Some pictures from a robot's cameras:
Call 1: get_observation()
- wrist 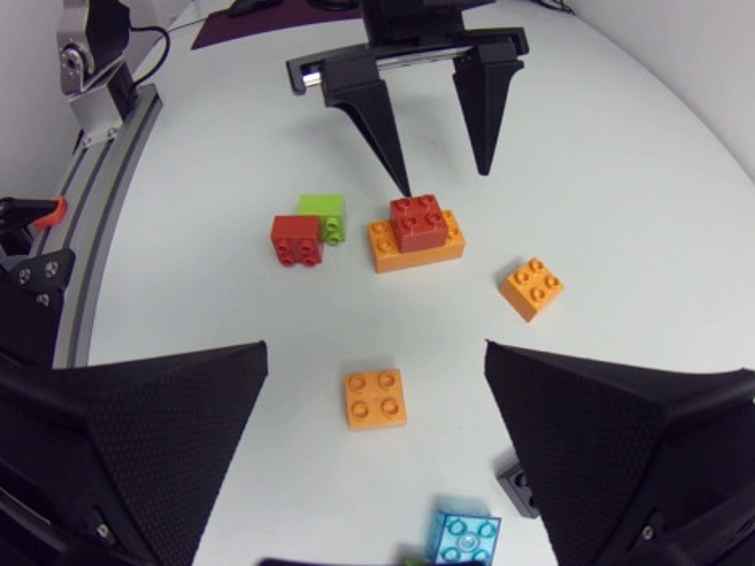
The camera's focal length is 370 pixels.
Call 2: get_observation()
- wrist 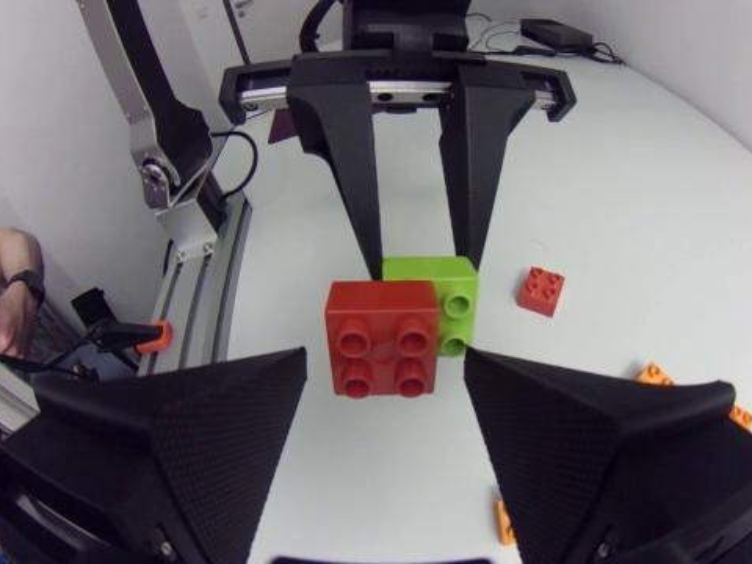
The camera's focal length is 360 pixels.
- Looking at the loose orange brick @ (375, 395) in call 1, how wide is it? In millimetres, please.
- About 32 millimetres across.
